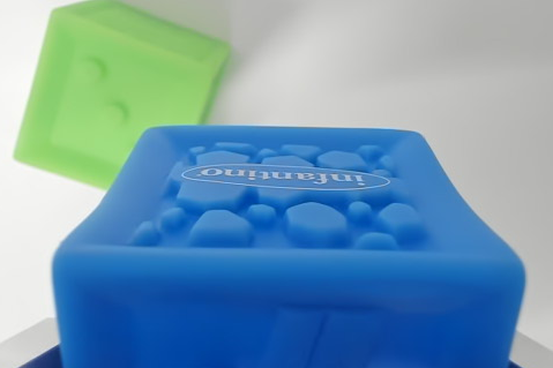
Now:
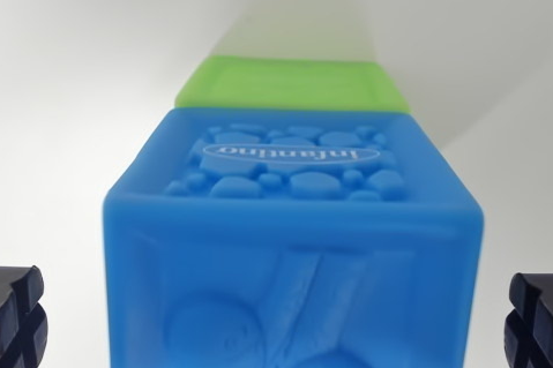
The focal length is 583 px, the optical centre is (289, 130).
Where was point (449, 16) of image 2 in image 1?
[289, 27]
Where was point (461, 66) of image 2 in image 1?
[288, 66]
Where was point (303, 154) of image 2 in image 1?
moved
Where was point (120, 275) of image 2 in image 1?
moved
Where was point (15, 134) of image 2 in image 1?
out of view
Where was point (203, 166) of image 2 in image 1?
moved
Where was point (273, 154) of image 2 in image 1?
moved
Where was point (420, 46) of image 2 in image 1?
[263, 42]
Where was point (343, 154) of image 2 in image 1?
moved
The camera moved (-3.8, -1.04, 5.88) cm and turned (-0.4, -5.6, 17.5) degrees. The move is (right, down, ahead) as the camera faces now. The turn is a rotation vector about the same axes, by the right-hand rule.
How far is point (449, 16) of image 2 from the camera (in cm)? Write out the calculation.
In image 1: (289, 27)
Lens distortion: small
Corrected for the turn = (289, 27) rotated by (0.4, 5.6, -17.5) degrees = (314, 19)
Disparity in x = 314 − 449 = -135 px
Pixels from centre = 314 − 289 = 25 px
Depth = (focal length × move right − pixels from centre × move ahead) / disparity = (583 × (-3.8) − 25 × 5.88) / (-135) = (-2215.4 − 147) / (-135) = -2362.4 / (-135) = 17.5 cm
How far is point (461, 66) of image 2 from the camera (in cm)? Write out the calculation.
In image 1: (288, 66)
Lens distortion: small
Corrected for the turn = (288, 66) rotated by (0.4, 5.6, -17.5) degrees = (324, 56)
Disparity in x = 324 − 461 = -137 px
Pixels from centre = 324 − 289 = 35 px
Depth = (focal length × move right − pixels from centre × move ahead) / disparity = (583 × (-3.8) − 35 × 5.88) / (-137) = (-2215.4 − 205.8) / (-137) = -2421.2 / (-137) = 17.7 cm
